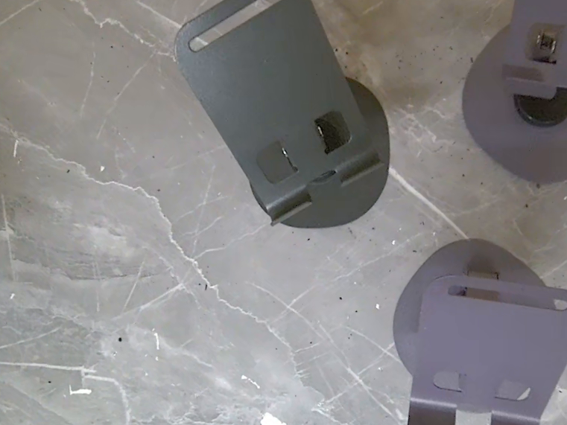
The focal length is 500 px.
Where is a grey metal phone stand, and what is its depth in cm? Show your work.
Location: (299, 122)
Edge pixels: (228, 145), (344, 76)
Span in the image = √((344 − 228)² + (145 − 76)²) = 135 px
Physical span ≈ 5.8 cm
Distance from the camera = focal length × physical span ÷ span in the image = 500 × 5.8 ÷ 135 = 21.5 cm
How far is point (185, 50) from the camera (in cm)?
19.9
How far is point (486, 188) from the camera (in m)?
0.279
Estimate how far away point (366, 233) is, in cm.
28.6
